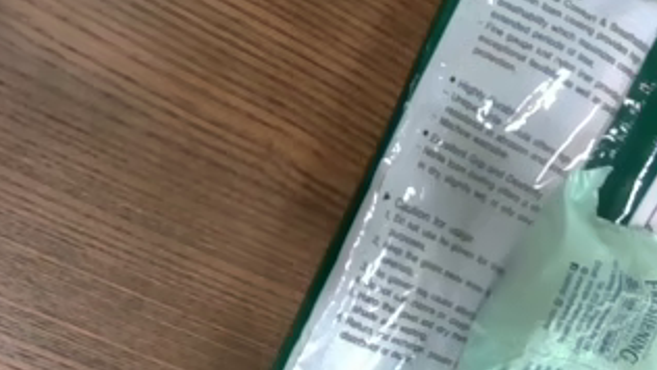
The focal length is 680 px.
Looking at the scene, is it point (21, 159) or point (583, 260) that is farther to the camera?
point (21, 159)

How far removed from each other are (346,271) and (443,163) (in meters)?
0.04

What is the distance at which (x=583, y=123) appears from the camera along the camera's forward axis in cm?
17.8

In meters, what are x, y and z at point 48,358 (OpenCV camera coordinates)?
(-0.073, 0.046, 0.181)

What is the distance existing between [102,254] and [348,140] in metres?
0.07

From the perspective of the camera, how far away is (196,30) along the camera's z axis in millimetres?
176

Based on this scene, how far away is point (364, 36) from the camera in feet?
0.59

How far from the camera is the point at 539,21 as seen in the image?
0.580ft

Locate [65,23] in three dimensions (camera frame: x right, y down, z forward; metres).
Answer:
(-0.066, -0.041, 0.173)

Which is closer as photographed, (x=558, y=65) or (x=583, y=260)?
(x=583, y=260)

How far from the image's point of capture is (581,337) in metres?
0.15

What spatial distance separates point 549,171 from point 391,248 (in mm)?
47

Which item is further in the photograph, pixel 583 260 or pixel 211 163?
pixel 211 163

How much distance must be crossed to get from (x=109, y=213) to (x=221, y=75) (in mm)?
46

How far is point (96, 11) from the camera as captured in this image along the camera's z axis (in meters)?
0.17

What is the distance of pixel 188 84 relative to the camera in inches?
6.95

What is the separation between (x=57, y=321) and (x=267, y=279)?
5.5cm

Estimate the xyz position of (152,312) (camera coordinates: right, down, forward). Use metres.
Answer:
(-0.046, 0.034, 0.181)

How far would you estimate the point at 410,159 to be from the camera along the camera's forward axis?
0.590ft

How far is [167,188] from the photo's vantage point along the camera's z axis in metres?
0.18

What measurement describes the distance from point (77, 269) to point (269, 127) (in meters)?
0.06
